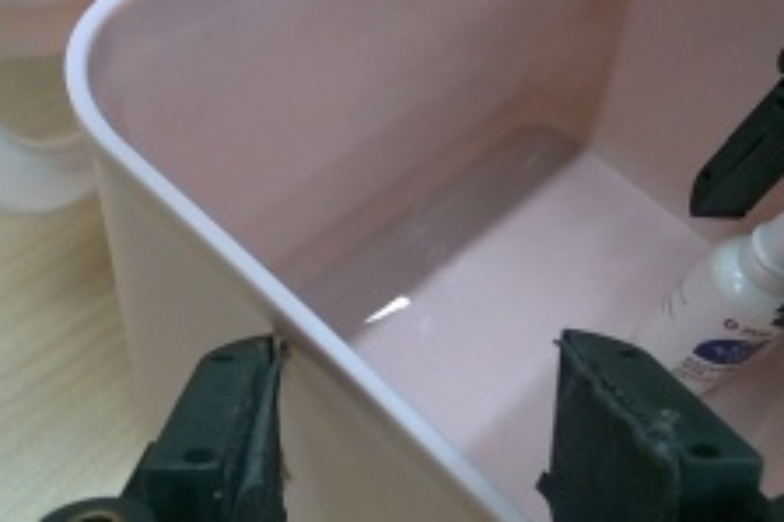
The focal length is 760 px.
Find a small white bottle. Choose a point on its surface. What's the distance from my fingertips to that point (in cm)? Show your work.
Where the fingertips would meet: at (424, 390), depth ≈ 11.4 cm
Small white bottle: at (740, 296), depth ≈ 21.1 cm
Ahead = object depth − fingertip depth = 21.1 − 11.4 = 9.7 cm
Right of the fingertips ≈ 9.6 cm
Down from the fingertips ≈ -2.0 cm
Total distance = √(ahead² + right² + down²) = √(9.7² + 9.6² + (-2.0)²) = 13.8 cm
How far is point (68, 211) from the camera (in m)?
0.25
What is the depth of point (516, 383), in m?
0.24
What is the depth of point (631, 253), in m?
0.28
